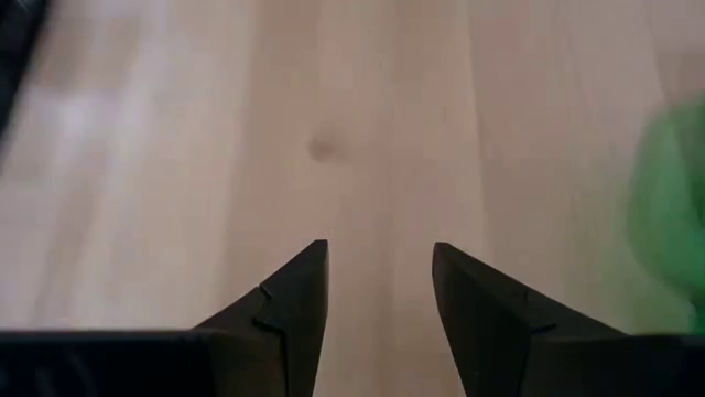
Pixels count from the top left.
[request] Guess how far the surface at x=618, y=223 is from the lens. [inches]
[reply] It's about 6.7in away.
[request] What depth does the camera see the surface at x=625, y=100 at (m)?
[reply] That's 0.190m.
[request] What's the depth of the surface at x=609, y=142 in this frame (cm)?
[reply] It's 18.4cm away.
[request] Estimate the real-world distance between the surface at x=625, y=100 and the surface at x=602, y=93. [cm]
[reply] Best guess: 1.2cm.
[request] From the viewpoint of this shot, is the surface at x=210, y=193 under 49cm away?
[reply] Yes
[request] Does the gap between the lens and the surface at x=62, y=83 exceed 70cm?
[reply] No
